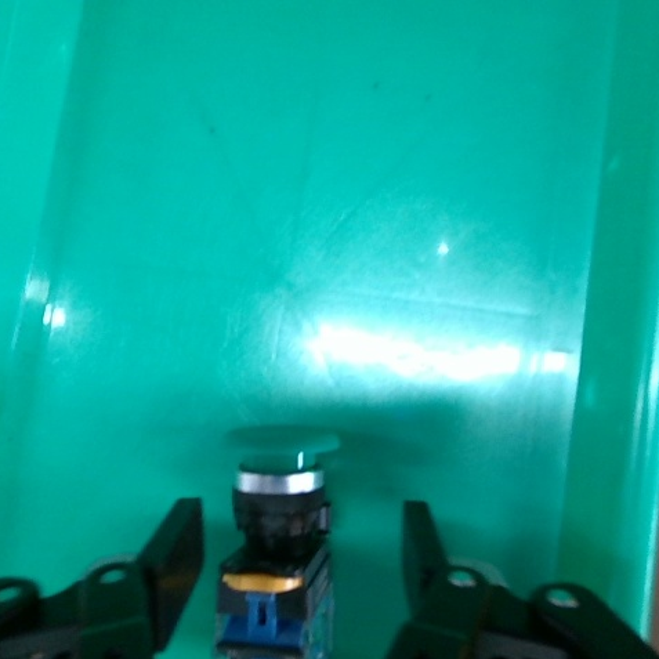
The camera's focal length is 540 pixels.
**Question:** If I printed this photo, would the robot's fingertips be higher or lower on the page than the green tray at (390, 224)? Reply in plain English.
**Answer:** In the photo, the robot's fingertips appear lower than the green tray at (390, 224).

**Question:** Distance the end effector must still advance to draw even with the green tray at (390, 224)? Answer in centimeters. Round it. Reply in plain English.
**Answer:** Along the tool axis, the green tray at (390, 224) sits beyond the tool tip by 4 centimeters.

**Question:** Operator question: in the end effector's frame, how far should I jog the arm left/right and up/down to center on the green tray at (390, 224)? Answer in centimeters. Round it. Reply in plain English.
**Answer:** To center the green tray at (390, 224) on the tool axis, the gripper moves 3 centimeters to the right and 10 centimeters up.

